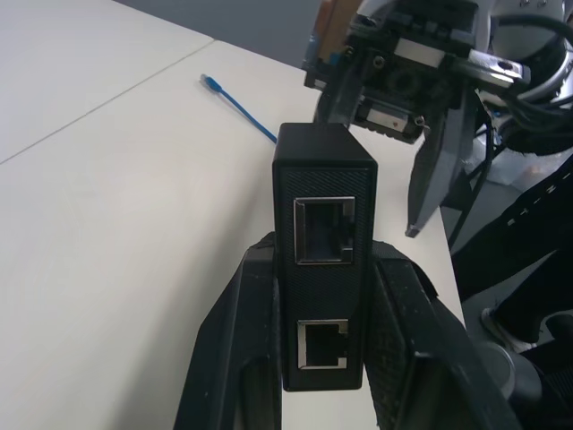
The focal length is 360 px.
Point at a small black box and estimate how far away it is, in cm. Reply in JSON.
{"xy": [325, 172], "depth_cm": 7.0}
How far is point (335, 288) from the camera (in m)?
0.07
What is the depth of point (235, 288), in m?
0.07
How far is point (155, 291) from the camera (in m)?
0.23
